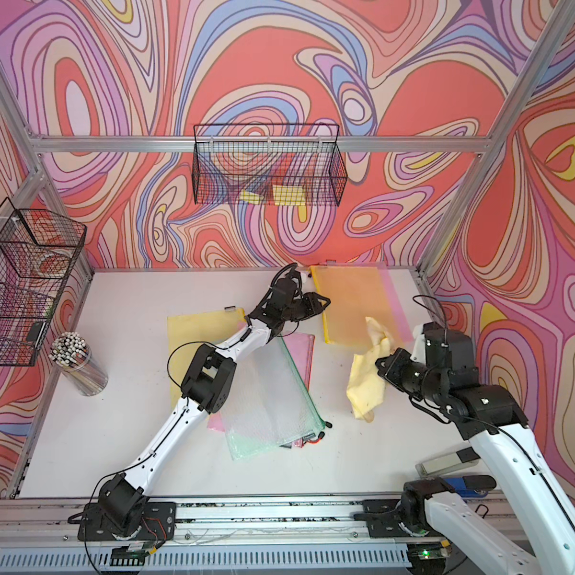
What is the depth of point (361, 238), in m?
1.177
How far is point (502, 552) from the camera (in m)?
0.500
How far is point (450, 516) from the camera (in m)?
0.594
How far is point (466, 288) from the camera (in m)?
1.040
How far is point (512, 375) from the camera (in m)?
0.864
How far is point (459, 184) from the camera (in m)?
1.024
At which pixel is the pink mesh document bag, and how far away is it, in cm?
(406, 329), 107.6 cm
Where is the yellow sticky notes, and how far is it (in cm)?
(284, 196), 84.5 cm
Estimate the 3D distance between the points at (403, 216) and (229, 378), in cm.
79.1
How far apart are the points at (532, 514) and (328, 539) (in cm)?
42.6
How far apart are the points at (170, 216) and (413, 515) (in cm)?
98.1
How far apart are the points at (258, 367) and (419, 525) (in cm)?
49.5
